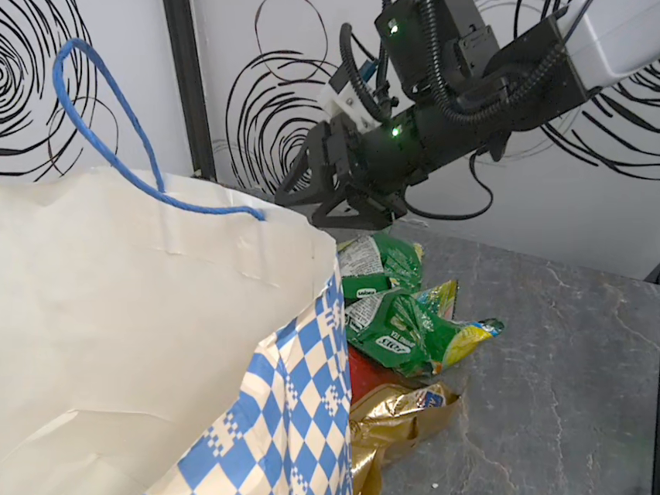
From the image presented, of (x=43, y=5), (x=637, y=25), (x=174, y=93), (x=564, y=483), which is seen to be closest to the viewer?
(x=637, y=25)

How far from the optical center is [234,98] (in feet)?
2.91

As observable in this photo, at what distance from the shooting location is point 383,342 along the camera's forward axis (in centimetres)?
50.1

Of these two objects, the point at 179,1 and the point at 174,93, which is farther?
the point at 174,93

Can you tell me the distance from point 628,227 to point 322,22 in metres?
0.48

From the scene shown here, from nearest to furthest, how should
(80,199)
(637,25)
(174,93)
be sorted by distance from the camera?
(80,199), (637,25), (174,93)

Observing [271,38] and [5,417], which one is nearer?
[5,417]

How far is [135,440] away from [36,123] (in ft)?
1.50

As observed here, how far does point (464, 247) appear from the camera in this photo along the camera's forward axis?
0.72m

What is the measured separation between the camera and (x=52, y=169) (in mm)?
704

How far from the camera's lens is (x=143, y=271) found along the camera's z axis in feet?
1.13

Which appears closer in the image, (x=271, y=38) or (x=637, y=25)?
(x=637, y=25)

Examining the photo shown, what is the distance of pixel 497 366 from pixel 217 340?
12.77 inches

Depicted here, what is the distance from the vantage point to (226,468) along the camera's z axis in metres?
0.16

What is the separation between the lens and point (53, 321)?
356 millimetres

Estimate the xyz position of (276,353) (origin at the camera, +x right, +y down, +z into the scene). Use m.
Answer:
(-0.021, 0.039, 0.193)

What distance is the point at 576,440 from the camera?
1.549ft

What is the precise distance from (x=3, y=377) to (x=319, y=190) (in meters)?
0.30

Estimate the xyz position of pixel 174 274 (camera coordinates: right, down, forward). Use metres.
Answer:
(-0.106, 0.018, 0.341)

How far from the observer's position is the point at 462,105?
0.42 m

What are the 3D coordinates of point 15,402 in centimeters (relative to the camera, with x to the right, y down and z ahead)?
(-24.1, 11.1, 36.8)

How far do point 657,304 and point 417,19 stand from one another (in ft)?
1.42

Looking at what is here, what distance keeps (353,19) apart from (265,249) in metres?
0.52
